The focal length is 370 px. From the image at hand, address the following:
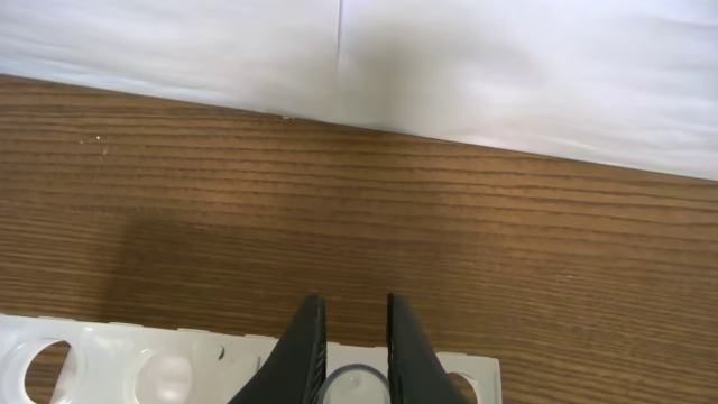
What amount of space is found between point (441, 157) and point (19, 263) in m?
0.260

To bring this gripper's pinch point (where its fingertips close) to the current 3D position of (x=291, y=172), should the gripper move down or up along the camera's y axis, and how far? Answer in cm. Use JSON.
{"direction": "up", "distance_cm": 5.2}

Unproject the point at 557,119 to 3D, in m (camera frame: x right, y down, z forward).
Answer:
(0.125, -0.054, 0.228)

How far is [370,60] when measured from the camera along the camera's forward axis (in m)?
0.204

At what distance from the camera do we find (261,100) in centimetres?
24.3

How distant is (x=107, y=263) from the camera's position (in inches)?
8.20

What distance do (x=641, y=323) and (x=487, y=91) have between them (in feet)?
0.554

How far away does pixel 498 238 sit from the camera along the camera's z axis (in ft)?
0.770

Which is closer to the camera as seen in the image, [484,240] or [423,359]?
[423,359]

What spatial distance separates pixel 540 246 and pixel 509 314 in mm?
51

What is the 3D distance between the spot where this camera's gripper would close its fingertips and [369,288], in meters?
0.117

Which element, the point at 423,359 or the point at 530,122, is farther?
the point at 530,122

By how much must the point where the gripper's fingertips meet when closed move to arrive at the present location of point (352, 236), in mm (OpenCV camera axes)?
(-3, -12, 126)

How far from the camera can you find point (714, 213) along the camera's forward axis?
256mm

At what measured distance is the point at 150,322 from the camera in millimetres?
196

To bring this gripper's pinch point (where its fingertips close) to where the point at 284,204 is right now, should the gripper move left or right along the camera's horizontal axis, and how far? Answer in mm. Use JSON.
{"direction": "left", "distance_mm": 46}

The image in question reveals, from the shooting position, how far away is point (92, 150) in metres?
0.234

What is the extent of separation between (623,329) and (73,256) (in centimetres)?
32.5

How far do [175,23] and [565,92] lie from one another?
218 mm

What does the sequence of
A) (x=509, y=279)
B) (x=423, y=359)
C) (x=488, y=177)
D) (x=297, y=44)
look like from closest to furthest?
(x=423, y=359), (x=297, y=44), (x=509, y=279), (x=488, y=177)

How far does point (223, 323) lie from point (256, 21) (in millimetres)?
161

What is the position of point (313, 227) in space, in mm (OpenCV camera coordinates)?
(-27, 13, 225)

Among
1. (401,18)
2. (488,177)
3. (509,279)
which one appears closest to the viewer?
(401,18)

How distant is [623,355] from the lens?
8.38 inches

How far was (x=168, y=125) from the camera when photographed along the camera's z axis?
24.6cm

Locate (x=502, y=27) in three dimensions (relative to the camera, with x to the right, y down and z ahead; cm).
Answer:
(7.0, -8.6, 17.6)

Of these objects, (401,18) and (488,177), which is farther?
(488,177)
